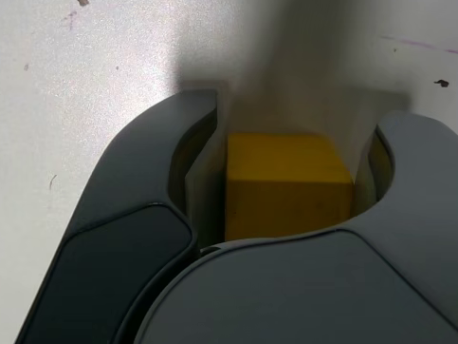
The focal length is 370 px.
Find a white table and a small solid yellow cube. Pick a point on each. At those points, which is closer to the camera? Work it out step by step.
White table: at (52, 54), depth ~ 14.3 cm
Small solid yellow cube: at (287, 183), depth ~ 11.4 cm
Depths: 11.4 < 14.3
Closer: small solid yellow cube
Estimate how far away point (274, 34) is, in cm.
13.6
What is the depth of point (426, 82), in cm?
13.9
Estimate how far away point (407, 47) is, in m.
0.135
